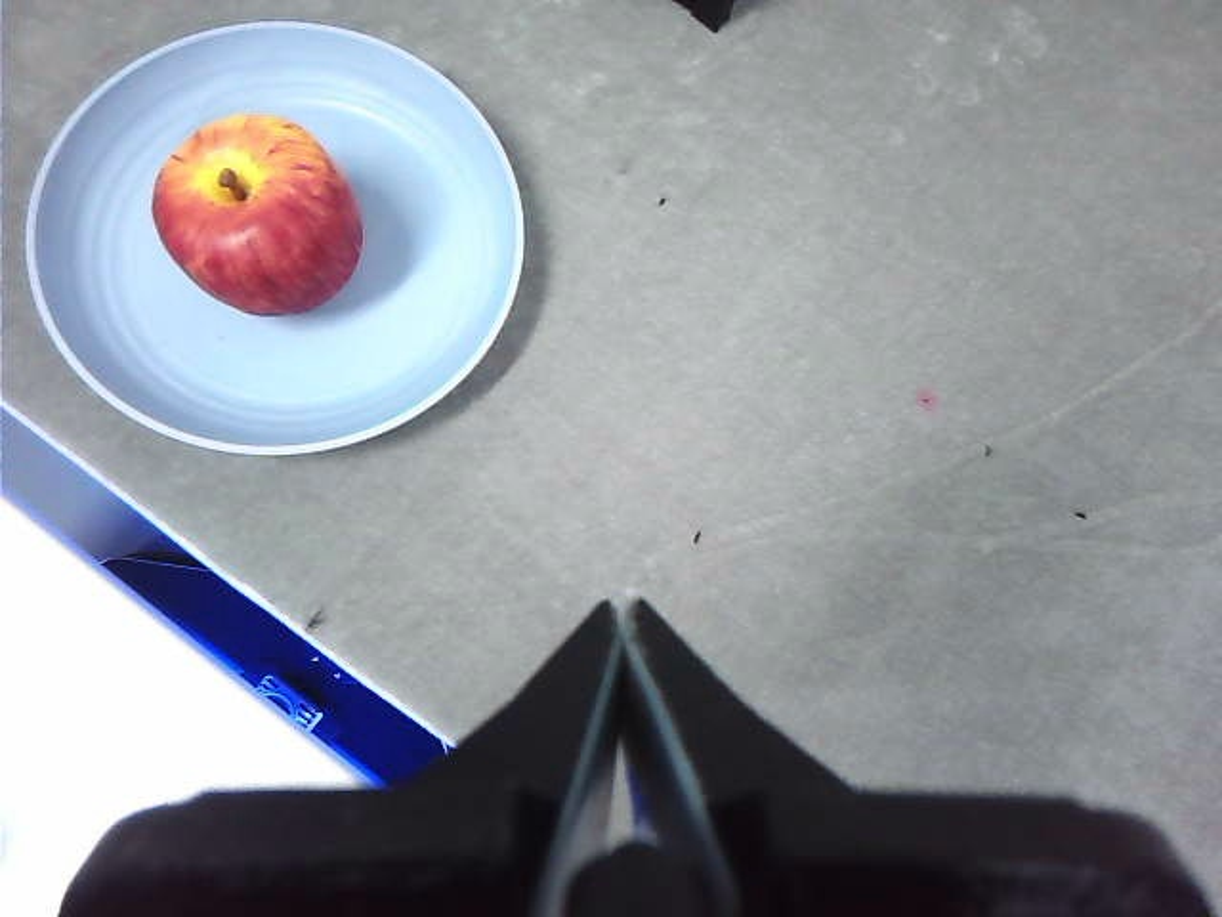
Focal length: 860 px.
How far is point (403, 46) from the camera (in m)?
0.419
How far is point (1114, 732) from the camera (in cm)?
38.7
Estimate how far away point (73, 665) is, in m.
0.327
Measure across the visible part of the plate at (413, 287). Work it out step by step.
True size ≈ 19.8 cm
Opposite edges: (27, 237), (524, 237)
Apparent size = 524 − 27 = 497 px
